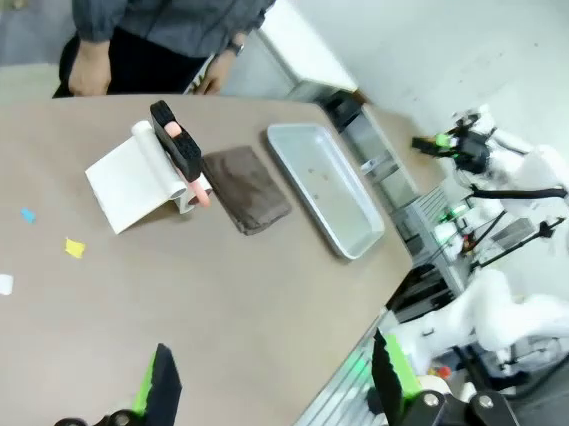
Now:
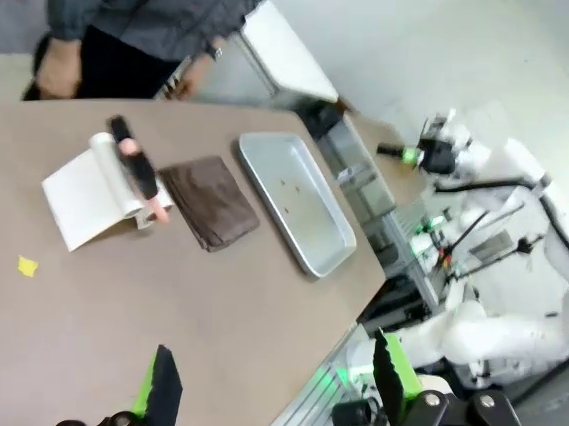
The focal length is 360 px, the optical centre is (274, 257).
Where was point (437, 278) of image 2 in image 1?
[462, 266]
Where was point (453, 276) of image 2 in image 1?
[477, 264]
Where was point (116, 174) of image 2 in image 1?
[159, 159]
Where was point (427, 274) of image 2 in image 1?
[452, 262]
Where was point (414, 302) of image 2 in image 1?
[440, 291]
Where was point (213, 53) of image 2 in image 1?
[236, 48]
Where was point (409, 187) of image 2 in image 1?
[431, 176]
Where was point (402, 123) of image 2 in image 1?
[420, 113]
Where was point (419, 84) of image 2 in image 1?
[435, 74]
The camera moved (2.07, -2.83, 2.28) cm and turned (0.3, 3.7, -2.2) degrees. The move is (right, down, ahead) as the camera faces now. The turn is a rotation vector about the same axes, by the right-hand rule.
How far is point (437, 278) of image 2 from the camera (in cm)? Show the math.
Match in image 1: (462, 266)
Lens distortion: too large to triangulate
Estimated depth ~ 225.1 cm
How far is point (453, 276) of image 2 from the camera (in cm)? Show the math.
Match in image 1: (477, 264)
Lens distortion: too large to triangulate
Estimated depth ~ 248.4 cm
